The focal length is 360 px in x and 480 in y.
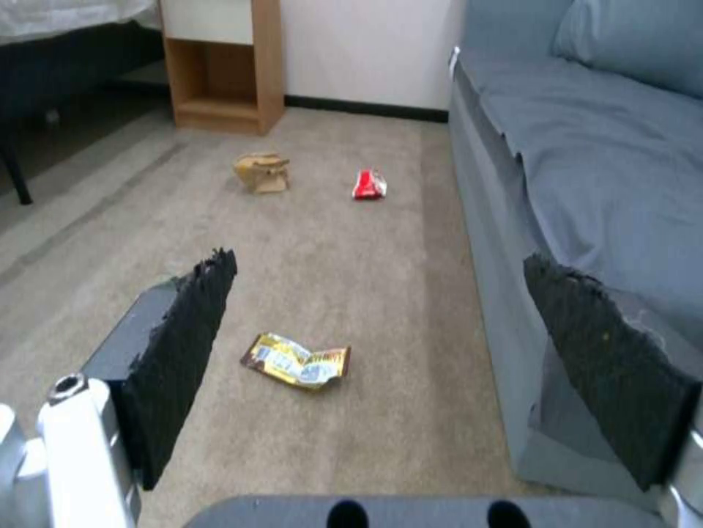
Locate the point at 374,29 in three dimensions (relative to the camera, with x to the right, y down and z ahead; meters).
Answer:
(0.103, -0.837, 1.679)

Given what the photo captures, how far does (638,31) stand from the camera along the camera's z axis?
1040 mm

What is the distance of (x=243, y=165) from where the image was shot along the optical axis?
1.124 meters

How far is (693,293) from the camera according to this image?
32.2 centimetres

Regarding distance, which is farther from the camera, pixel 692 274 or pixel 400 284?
pixel 400 284

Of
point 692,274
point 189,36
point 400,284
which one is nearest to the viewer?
point 692,274

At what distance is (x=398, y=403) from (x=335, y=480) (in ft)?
0.520

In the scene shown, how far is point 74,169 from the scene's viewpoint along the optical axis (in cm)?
124.0

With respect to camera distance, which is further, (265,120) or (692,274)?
(265,120)

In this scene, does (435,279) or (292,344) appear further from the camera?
(435,279)

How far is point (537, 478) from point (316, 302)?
491 millimetres

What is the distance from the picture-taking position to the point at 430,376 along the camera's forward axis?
2.237ft

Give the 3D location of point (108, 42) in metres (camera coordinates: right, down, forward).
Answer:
(-0.889, -0.605, 1.278)

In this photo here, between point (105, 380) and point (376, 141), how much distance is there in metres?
1.574

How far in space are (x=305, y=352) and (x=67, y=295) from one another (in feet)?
1.835

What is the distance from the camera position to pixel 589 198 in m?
0.434

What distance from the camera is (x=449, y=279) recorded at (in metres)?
0.900

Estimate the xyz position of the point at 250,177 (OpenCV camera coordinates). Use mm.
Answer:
(-331, -211, 1145)

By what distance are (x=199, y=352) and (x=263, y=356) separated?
2.002 feet

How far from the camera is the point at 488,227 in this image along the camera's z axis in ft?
2.436

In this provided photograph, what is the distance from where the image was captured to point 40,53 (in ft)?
3.419

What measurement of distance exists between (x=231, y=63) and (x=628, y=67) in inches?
63.28

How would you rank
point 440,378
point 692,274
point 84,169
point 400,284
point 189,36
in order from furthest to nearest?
1. point 189,36
2. point 84,169
3. point 400,284
4. point 440,378
5. point 692,274
